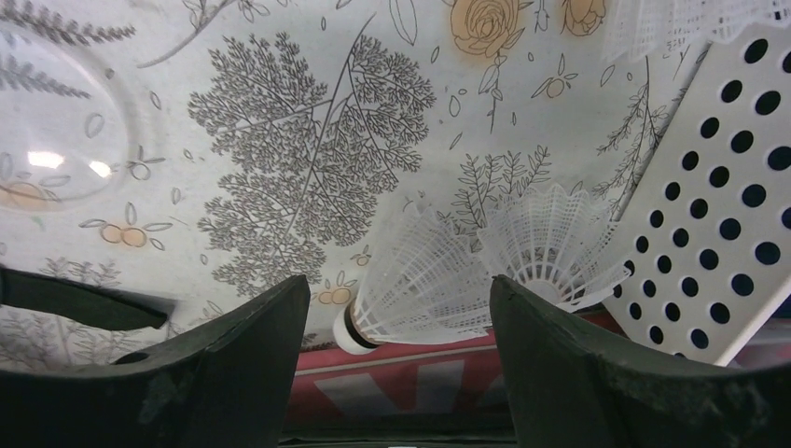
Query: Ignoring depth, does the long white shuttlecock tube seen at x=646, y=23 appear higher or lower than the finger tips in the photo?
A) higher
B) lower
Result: A
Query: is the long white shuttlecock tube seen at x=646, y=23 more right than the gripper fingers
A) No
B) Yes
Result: B
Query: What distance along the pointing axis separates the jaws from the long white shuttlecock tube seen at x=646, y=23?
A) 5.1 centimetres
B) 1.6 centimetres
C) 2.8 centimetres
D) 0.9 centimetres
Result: A
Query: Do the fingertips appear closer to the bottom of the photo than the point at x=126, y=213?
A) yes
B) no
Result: A
